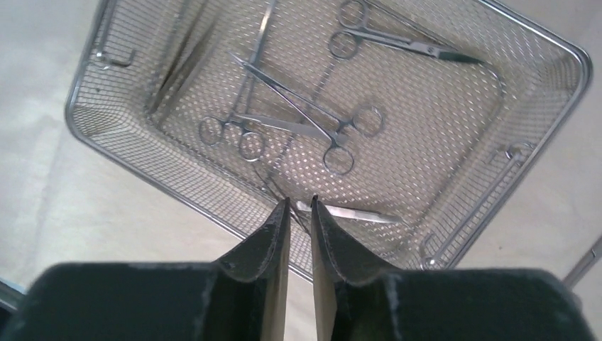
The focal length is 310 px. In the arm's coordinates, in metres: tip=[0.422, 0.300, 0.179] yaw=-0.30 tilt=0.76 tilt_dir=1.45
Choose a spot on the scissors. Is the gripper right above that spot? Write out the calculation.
Scissors: at (348, 37)
Going straight down, the gripper lands at: (327, 163)
Offset right in the picture ≈ 0.018 m
Offset up in the picture ≈ 0.119 m
Picture right, in the arm's axes = (cos(yaw), sin(yaw)) = (cos(-0.30), sin(-0.30)) = (0.955, -0.296)
Picture up, in the arm's axes = (-sin(yaw), cos(yaw)) = (0.296, 0.955)
Move = offset right × picture right + offset up × picture up = 0.018 × (0.955, -0.296) + 0.119 × (0.296, 0.955) = (0.052, 0.108) m
New position = tip + move = (0.422, 0.300) + (0.052, 0.108) = (0.474, 0.408) m
Length of the move = √(0.052² + 0.108²) = 0.120 m
Lined up (within 0.02 m)? 0.120 ≥ 0.02, so no
